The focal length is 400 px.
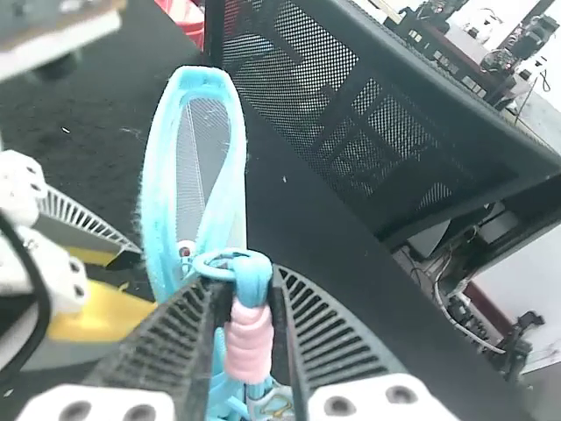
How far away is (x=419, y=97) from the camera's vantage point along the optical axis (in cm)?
43.8

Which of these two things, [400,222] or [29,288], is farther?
[400,222]

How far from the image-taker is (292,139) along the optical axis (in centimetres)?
60.1

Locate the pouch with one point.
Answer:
(197, 175)

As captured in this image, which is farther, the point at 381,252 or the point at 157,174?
the point at 381,252

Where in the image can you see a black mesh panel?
[351,105]

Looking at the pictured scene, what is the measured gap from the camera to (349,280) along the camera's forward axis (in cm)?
42.2

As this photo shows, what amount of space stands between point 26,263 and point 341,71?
0.446 meters

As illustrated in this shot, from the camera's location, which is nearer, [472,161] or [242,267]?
[242,267]

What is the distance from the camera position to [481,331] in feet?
4.275

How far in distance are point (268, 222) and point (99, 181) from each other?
0.553 ft

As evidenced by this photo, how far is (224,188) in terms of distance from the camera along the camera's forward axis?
14.9cm

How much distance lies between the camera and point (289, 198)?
457mm

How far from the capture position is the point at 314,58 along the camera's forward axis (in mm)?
515

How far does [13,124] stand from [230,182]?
0.312m

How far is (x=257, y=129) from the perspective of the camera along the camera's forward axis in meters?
0.510

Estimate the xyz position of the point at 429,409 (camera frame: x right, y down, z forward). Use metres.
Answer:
(0.029, 0.038, 0.074)

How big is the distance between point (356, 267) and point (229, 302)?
0.334 meters

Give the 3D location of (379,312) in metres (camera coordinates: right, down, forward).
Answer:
(0.107, 0.110, 0.413)
